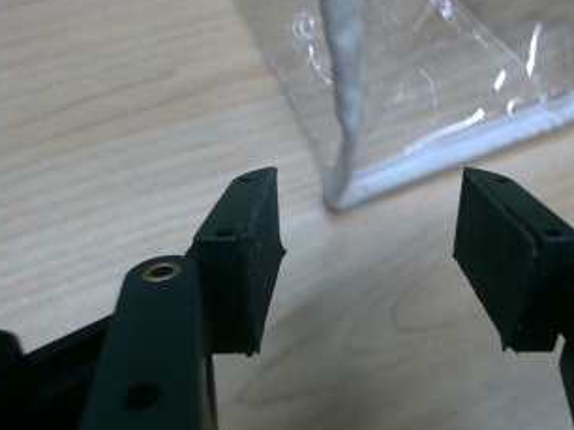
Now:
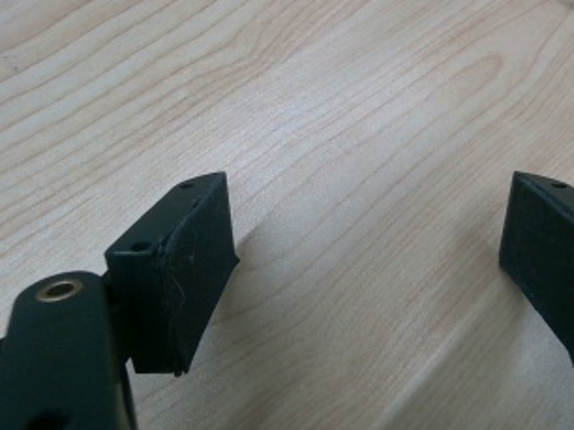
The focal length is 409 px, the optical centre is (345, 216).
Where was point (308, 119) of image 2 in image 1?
[573, 159]
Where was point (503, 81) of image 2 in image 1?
out of view
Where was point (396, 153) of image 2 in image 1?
out of view
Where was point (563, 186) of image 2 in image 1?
on the gripper
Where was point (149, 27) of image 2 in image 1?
[448, 59]
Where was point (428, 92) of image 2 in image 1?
out of view
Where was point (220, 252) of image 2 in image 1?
on the gripper
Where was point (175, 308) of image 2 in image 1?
on the gripper
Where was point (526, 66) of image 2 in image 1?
out of view
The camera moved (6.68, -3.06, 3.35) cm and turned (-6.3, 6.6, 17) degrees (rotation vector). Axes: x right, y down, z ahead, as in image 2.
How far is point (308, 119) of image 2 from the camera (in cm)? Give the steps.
In image 1: (573, 159)
Lens distortion: small
Without the rotation = (573, 159) rotated by (6.3, -6.6, -17) degrees = (489, 61)
Shift in x = 489 - 308 = 181 px
Pixels from centre = 489 - 345 = 144 px
Depth = (focal length * move right - pixels from centre * move ahead) / shift = (409 * 6.68 - 144 * 3.35) / 181 = (2732.12 - 482.4) / 181 = 2249.72 / 181 = 12.4 cm
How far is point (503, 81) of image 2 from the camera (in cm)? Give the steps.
In image 1: out of view, so can't triangulate
Estimated depth ≈ 13.0 cm
